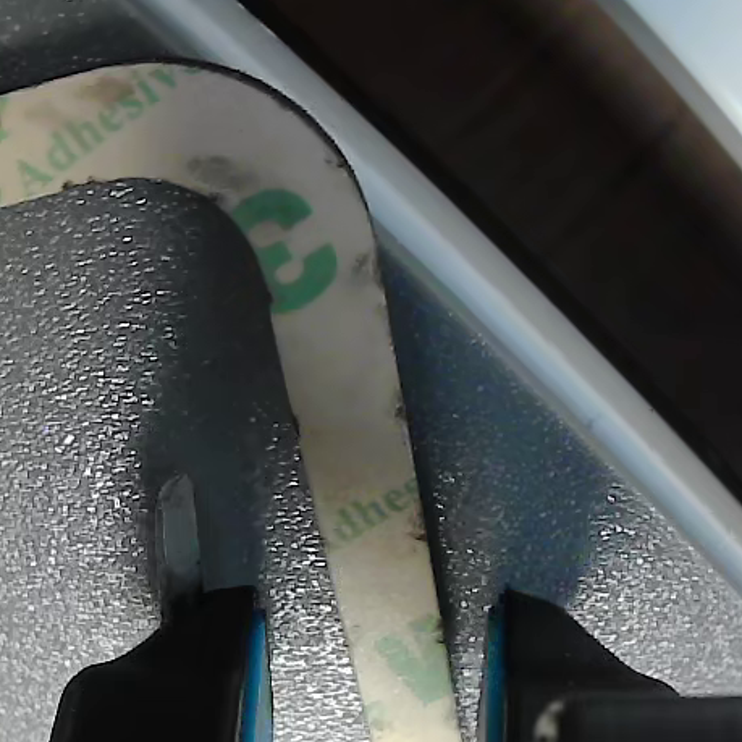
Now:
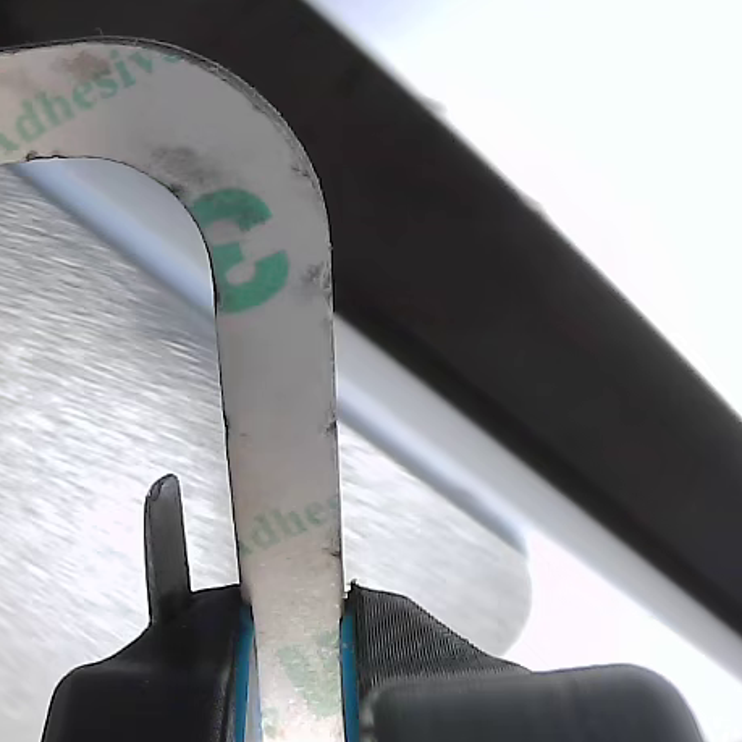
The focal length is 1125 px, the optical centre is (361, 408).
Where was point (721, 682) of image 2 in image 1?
out of view
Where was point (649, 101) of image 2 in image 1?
out of view
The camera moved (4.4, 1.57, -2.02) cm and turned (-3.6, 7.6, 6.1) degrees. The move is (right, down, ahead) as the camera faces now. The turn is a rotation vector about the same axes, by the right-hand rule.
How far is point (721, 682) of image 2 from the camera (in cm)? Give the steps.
In image 1: out of view, so can't triangulate
Estimated depth ≈ 20.7 cm
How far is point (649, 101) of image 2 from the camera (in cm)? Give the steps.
In image 1: out of view, so can't triangulate
Estimated depth ≈ 18.0 cm
